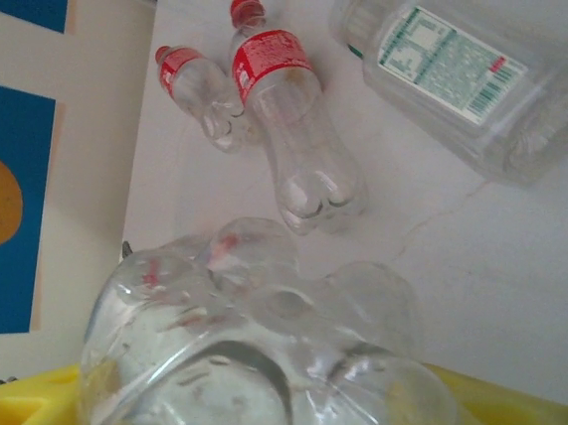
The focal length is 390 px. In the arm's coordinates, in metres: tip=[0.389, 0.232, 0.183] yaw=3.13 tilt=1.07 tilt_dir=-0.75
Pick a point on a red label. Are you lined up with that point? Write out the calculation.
Red label: pixel (268, 52)
Where the gripper would land if lowered straight down: (524, 340)
Gap right in the picture ≈ -0.132 m
Gap up in the picture ≈ 0.207 m
Picture right, in the arm's axes = (cos(yaw), sin(yaw)) = (cos(3.13), sin(3.13)) = (-1.000, 0.012)
Picture up, in the arm's axes = (-sin(yaw), cos(yaw)) = (-0.012, -1.000)
Move = gap right · picture right + gap up · picture up = -0.132 · (-1.000, 0.012) + 0.207 · (-0.012, -1.000) = (0.130, -0.209) m
Goal = tip + move = (0.389, 0.232) + (0.130, -0.209) = (0.519, 0.023) m
Distance to move = √(0.130² + (-0.209)²) = 0.246 m
Lined up (within 0.02 m)? 0.246 ≥ 0.02, so no
